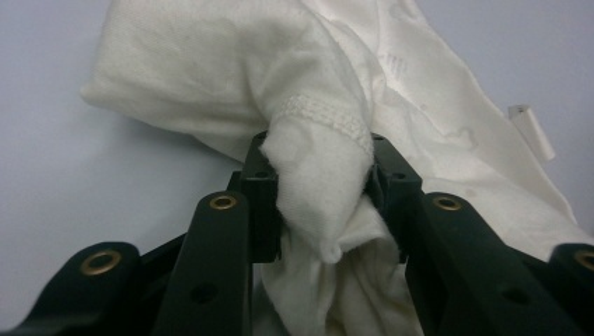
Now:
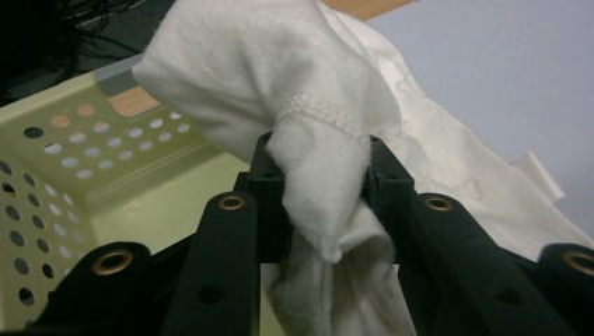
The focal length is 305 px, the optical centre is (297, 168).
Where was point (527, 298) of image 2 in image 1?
on the gripper
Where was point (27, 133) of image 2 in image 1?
out of view
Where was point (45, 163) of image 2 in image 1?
out of view
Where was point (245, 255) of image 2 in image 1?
on the gripper
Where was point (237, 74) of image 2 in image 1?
moved
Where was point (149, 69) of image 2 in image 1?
moved
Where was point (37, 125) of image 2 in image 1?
out of view
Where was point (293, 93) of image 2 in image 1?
moved
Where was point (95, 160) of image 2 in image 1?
out of view
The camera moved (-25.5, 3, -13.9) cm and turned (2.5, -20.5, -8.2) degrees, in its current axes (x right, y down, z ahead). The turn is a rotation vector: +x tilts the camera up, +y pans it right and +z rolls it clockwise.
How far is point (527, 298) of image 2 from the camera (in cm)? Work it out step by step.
In image 1: it moves with the camera, so can't triangulate
Depth by eye ≈ 4.9 cm
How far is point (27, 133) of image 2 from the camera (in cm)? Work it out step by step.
In image 1: out of view, so can't triangulate
Depth by eye ≈ 17.2 cm
